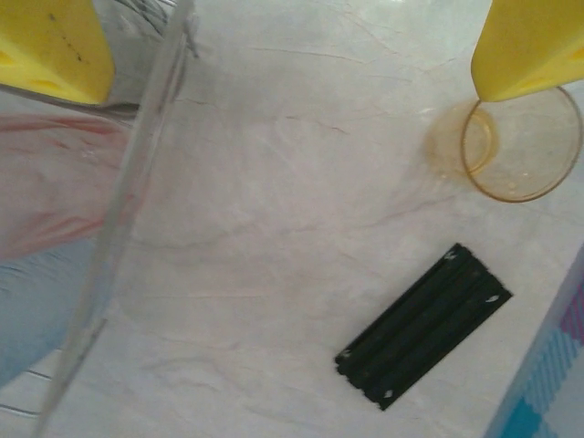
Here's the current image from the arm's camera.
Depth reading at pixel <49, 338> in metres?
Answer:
0.209 meters.
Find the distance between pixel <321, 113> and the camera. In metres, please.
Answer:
0.279 meters.
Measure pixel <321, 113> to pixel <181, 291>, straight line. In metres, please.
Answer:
0.188 meters.
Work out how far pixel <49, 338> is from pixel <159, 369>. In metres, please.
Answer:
0.129 meters.
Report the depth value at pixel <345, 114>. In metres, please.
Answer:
0.280 meters.
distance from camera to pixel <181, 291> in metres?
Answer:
0.305 meters.
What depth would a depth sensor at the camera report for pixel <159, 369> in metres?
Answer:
0.319 meters.
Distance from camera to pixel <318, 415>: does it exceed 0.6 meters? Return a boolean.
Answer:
False
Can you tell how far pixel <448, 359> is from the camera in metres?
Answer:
0.324 meters.
